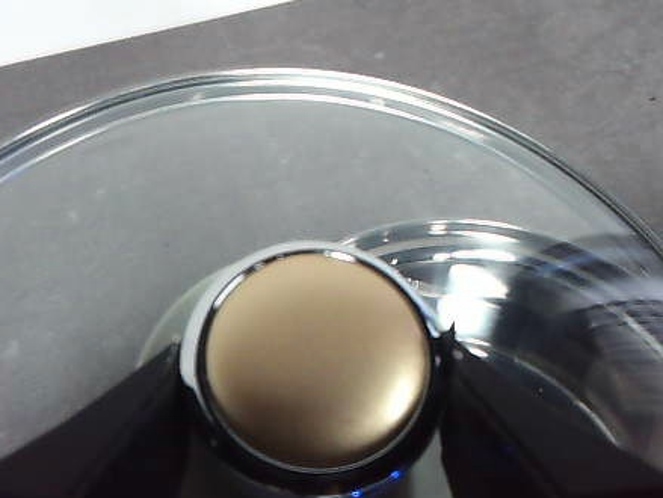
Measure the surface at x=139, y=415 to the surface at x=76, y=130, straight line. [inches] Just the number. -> 3.8
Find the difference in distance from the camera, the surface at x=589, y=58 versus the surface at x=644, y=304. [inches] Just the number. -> 20.6
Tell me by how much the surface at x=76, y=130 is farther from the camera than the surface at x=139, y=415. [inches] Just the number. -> 2.8
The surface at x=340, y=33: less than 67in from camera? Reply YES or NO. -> YES
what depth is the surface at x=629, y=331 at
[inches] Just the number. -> 6.5
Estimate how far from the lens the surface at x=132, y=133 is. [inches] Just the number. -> 6.9
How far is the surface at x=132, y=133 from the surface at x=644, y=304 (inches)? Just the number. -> 5.2
